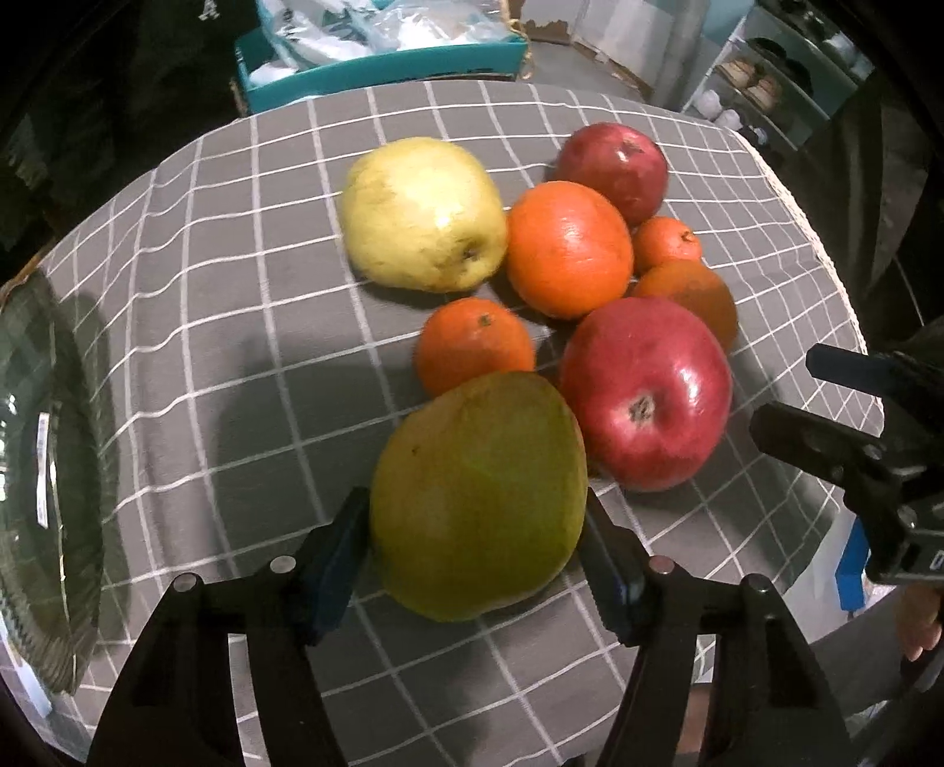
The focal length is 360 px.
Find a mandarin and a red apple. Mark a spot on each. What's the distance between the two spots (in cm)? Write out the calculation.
Mandarin: pixel (475, 346), depth ≈ 12.0 cm
Red apple: pixel (646, 402), depth ≈ 10.3 cm
Gap in the image plane ≈ 5.6 cm
Depth gap = 12.0 - 10.3 = 1.7 cm
Total distance = sqrt(gap in the image plane^2 + depth gap^2) = sqrt(5.6^2 + 1.7^2) = 5.9 cm
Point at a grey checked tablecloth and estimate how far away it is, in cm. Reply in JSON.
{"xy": [236, 354], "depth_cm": 12.8}
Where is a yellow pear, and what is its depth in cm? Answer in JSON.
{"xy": [422, 213], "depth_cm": 11.2}
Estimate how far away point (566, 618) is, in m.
0.126
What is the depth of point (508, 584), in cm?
8.0
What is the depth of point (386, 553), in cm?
8.6
